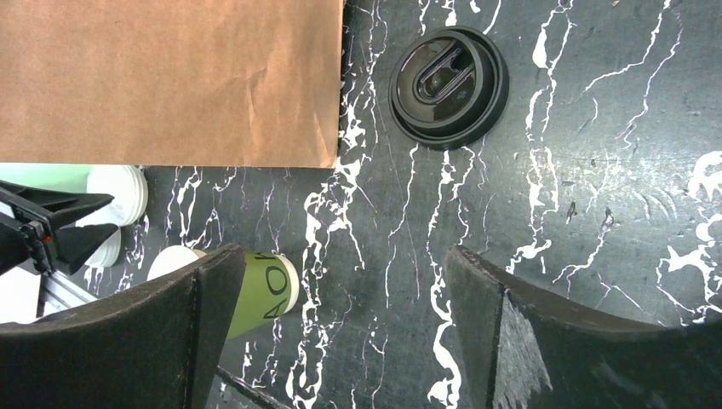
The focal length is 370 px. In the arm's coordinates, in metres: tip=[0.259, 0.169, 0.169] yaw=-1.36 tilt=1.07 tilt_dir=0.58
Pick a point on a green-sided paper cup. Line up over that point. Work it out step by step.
Green-sided paper cup: at (269, 289)
Where the gripper would land: (463, 245)
Error right in the picture ≈ -0.159 m
Error up in the picture ≈ -0.039 m
Picture right, in the arm's axes = (cos(yaw), sin(yaw)) = (cos(-1.36), sin(-1.36)) = (0.209, -0.978)
Picture up, in the arm's axes = (-sin(yaw), cos(yaw)) = (0.978, 0.209)
Move = error right · picture right + error up · picture up = -0.159 · (0.209, -0.978) + (-0.039) · (0.978, 0.209) = (-0.071, 0.147) m
Target = tip + move = (0.259, 0.169) + (-0.071, 0.147) = (0.188, 0.316) m
Distance to move = √((-0.071)² + 0.147²) = 0.163 m
Lined up already (within 0.02 m)? 0.163 ≥ 0.02, so no
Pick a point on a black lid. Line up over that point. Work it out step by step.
Black lid: at (449, 81)
Where the gripper would land: (463, 245)
Error right in the picture ≈ 0.004 m
Error up in the picture ≈ 0.117 m
Picture right, in the arm's axes = (cos(yaw), sin(yaw)) = (cos(-1.36), sin(-1.36)) = (0.209, -0.978)
Picture up, in the arm's axes = (-sin(yaw), cos(yaw)) = (0.978, 0.209)
Move = error right · picture right + error up · picture up = 0.004 · (0.209, -0.978) + 0.117 · (0.978, 0.209) = (0.115, 0.021) m
Target = tip + move = (0.259, 0.169) + (0.115, 0.021) = (0.374, 0.190) m
Distance to move = √(0.115² + 0.021²) = 0.117 m
Lined up already (within 0.02 m)? 0.117 ≥ 0.02, so no
